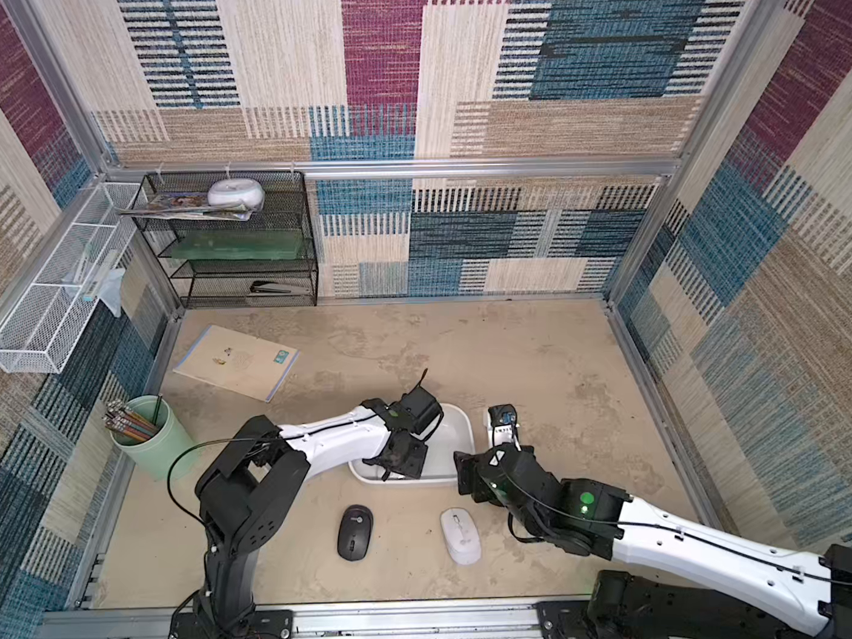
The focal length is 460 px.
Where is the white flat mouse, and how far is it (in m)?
(460, 535), 0.822 m
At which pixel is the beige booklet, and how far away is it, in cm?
(238, 362), 110.2 cm
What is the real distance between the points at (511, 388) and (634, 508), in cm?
52.6
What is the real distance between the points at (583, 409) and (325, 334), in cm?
63.1
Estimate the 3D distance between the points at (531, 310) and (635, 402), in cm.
33.0
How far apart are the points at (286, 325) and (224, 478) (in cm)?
69.7
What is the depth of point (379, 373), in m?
1.089
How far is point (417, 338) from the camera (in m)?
1.157
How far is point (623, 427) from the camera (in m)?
0.989
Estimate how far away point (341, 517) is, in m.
0.854
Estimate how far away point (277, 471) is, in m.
0.495
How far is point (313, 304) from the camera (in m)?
1.113
